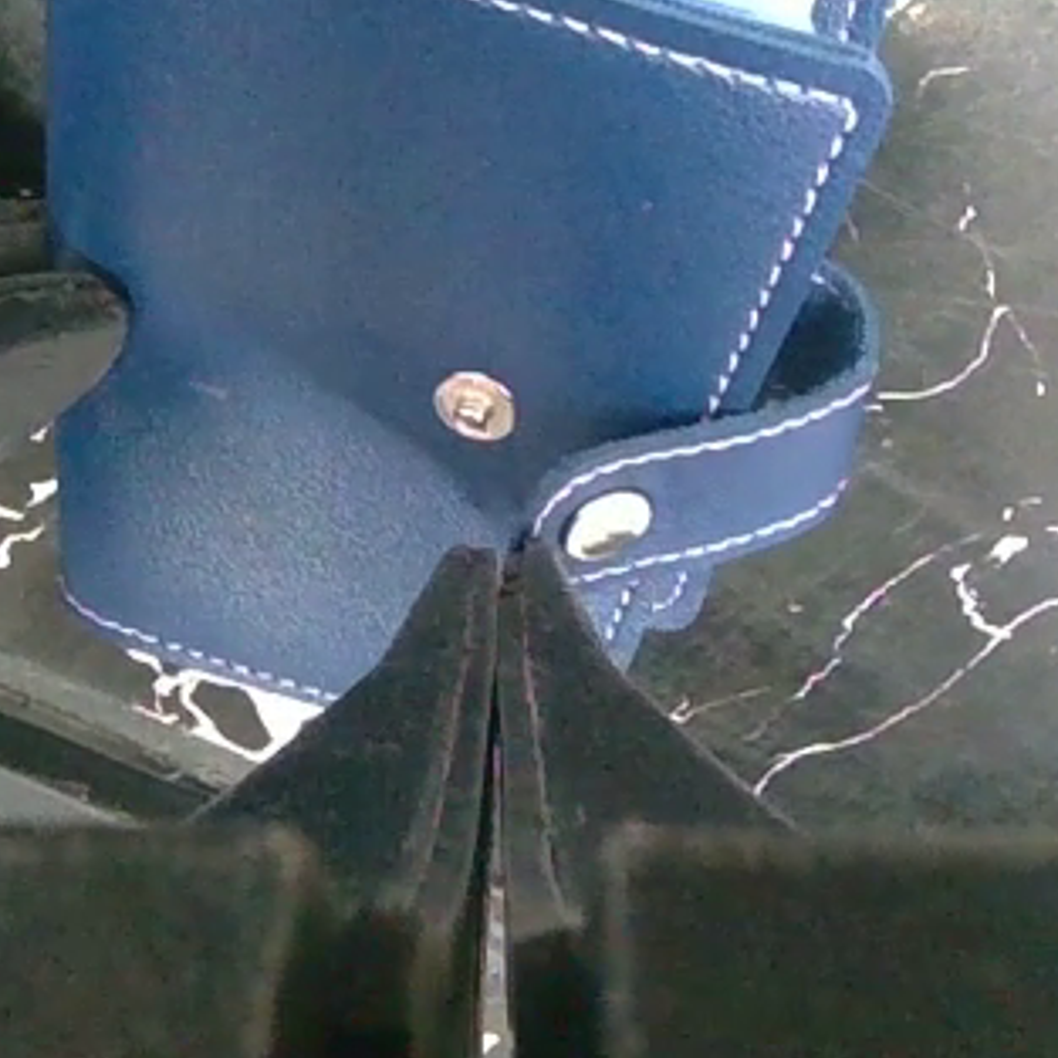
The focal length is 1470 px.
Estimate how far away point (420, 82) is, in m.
0.13
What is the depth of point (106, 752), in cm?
22.9
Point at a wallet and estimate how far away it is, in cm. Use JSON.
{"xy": [468, 96], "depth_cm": 12.8}
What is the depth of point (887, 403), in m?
0.17
